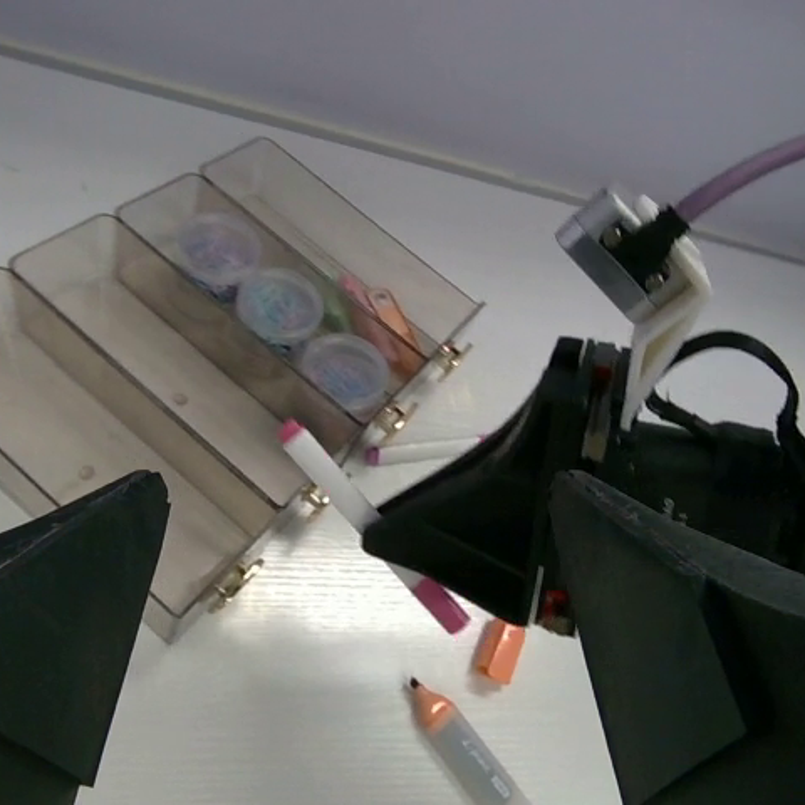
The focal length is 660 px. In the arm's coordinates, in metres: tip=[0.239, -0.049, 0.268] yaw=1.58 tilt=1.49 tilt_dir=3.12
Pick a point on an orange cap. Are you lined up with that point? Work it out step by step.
Orange cap: pixel (502, 638)
Going straight down, the gripper lands at: (215, 698)
Error right in the picture ≈ 0.174 m
Error up in the picture ≈ 0.044 m
Picture right, in the arm's axes = (cos(yaw), sin(yaw)) = (cos(1.58), sin(1.58)) = (-0.009, 1.000)
Picture up, in the arm's axes = (-sin(yaw), cos(yaw)) = (-1.000, -0.009)
Move = error right · picture right + error up · picture up = 0.174 · (-0.009, 1.000) + 0.044 · (-1.000, -0.009) = (-0.046, 0.174) m
New position = tip + move = (0.239, -0.049) + (-0.046, 0.174) = (0.193, 0.125) m
Length of the move = √((-0.046)² + 0.174²) = 0.180 m
Lined up (within 0.02 m)? 0.180 ≥ 0.02, so no
